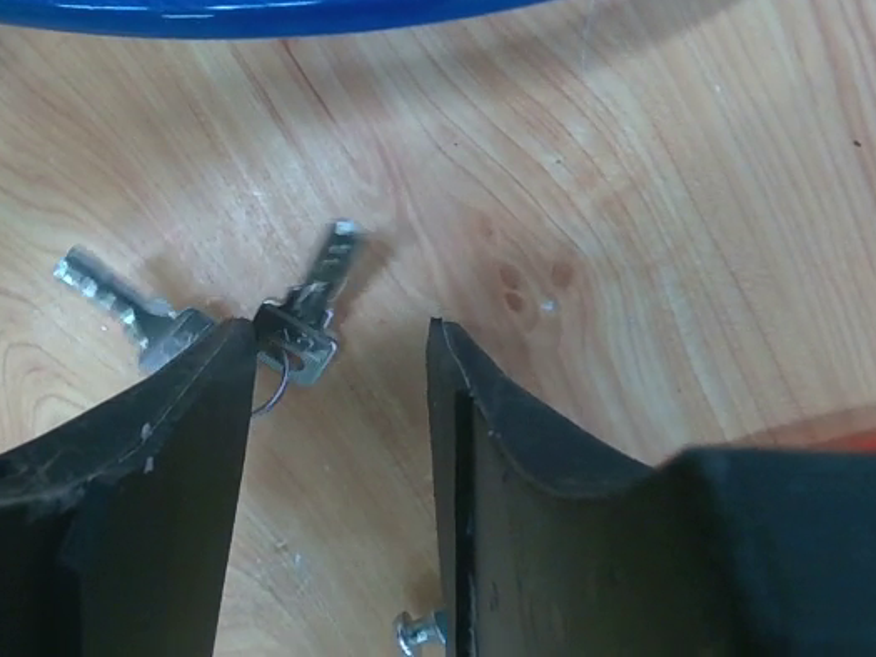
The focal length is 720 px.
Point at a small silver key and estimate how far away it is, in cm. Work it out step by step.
Location: (296, 336)
Edge pixels: (274, 367), (360, 232)
Span in pixels = sqrt((360 - 274)^2 + (367 - 232)^2) = 160 px
Physical span: about 3.4 cm
Depth = focal length * physical span / span in pixels = 720 * 3.4 / 160 = 15.3 cm
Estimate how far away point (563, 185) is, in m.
0.150
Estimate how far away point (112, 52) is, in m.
0.158
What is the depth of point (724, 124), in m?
0.147
